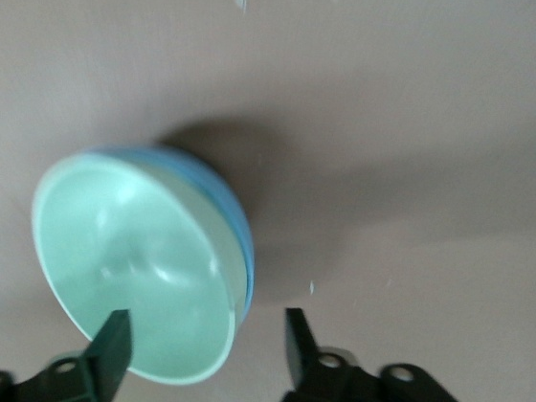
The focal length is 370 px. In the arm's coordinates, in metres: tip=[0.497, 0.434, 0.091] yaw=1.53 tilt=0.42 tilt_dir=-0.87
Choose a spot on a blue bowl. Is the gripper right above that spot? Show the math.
Blue bowl: at (237, 218)
Spot straight below the gripper: (257, 227)
Gap right in the picture ≈ -0.002 m
Gap up in the picture ≈ 0.026 m
Picture right, in the arm's axes = (cos(yaw), sin(yaw)) = (cos(1.53), sin(1.53)) = (0.041, 0.999)
Picture up, in the arm's axes = (-sin(yaw), cos(yaw)) = (-0.999, 0.041)
Move = gap right * picture right + gap up * picture up = -0.002 * (0.041, 0.999) + 0.026 * (-0.999, 0.041) = (-0.026, -0.001) m
New position = tip + move = (0.497, 0.434) + (-0.026, -0.001) = (0.471, 0.433) m
Length of the move = sqrt((-0.026)^2 + (-0.001)^2) = 0.026 m
Lined up (within 0.02 m)? 0.026 >= 0.02, so no
